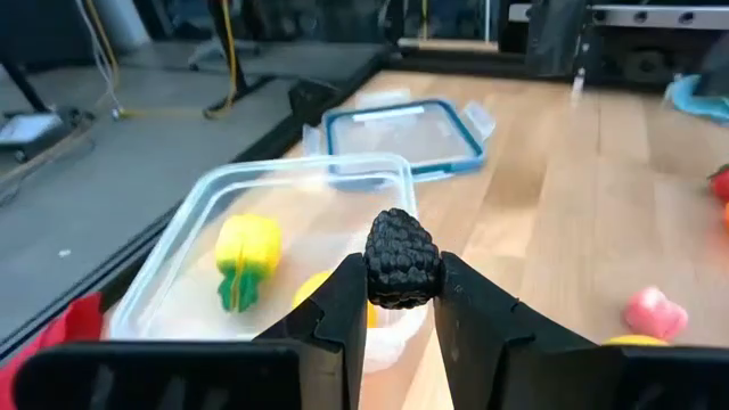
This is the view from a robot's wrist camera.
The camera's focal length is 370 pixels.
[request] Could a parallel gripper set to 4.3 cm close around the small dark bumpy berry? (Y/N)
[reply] Y
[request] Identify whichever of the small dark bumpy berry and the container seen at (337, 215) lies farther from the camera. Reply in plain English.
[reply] My answer is the container.
